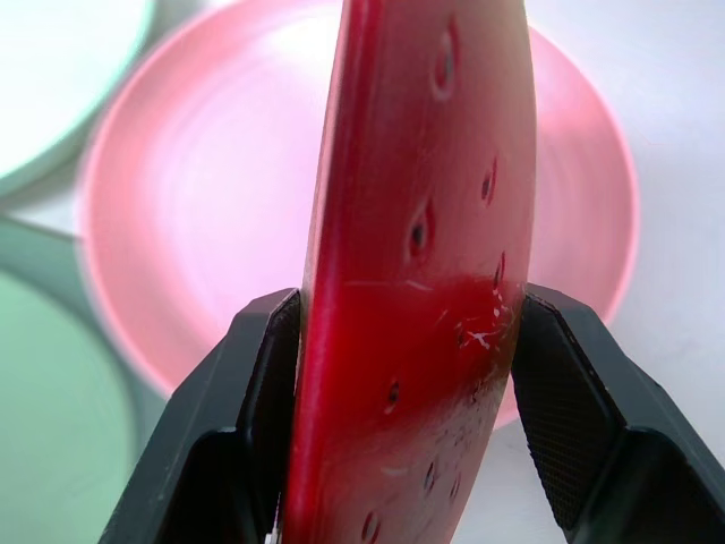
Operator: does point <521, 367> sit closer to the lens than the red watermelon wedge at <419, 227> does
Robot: No
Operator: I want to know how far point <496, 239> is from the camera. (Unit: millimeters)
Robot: 77
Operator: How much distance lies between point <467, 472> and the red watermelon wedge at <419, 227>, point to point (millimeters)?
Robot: 58
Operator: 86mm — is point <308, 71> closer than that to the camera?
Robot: No
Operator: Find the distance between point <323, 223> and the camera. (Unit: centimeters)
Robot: 5.9
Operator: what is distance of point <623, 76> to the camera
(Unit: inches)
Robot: 8.4
